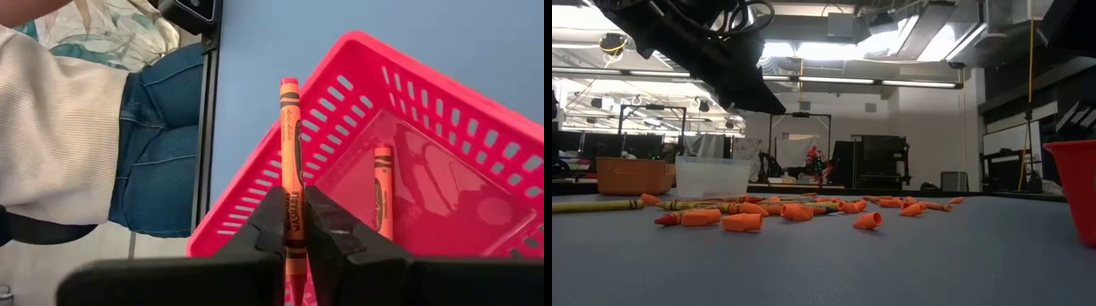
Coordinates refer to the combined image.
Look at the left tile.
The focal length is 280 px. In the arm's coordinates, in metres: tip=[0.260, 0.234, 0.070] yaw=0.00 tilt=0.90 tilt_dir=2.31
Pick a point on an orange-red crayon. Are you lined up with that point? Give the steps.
Orange-red crayon: pixel (291, 145)
Where the gripper would land if lowered vertically: (366, 207)
Gap right in the picture ≈ 0.005 m, after correcting for the viewing angle (in raw pixels, the point is left of the landing spot)
Gap up in the picture ≈ 0.019 m
Picture right, in the arm's axes = (cos(yaw), sin(yaw)) = (cos(0.00), sin(0.00)) = (1.000, 0.000)
Picture up, in the arm's axes = (-sin(yaw), cos(yaw)) = (0.000, 1.000)
Move = gap right · picture right + gap up · picture up = 0.005 · (1.000, 0.000) + 0.019 · (0.000, 1.000) = (0.005, 0.019) m
Target = tip + move = (0.260, 0.234) + (0.005, 0.019) = (0.265, 0.253) m
Length of the move = √(0.005² + 0.019²) = 0.01965 m
Lined up (within 0.02 m)? 0.01965 < 0.02, so yes
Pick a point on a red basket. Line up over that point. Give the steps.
Red basket: pixel (443, 110)
Where the gripper would land if lowered vertically: (366, 207)
Gap right in the picture ≈ 0.050 m
Gap up in the picture ≈ 0.034 m
Picture right, in the arm's axes = (cos(yaw), sin(yaw)) = (cos(0.00), sin(0.00)) = (1.000, 0.000)
Picture up, in the arm's axes = (-sin(yaw), cos(yaw)) = (0.000, 1.000)
Move = gap right · picture right + gap up · picture up = 0.050 · (1.000, 0.000) + 0.034 · (0.000, 1.000) = (0.050, 0.034) m
Target = tip + move = (0.260, 0.234) + (0.050, 0.034) = (0.310, 0.268) m
Length of the move = √(0.050² + 0.034²) = 0.060 m
Lined up before the move (within 0.02 m)? 0.060 ≥ 0.02, so no
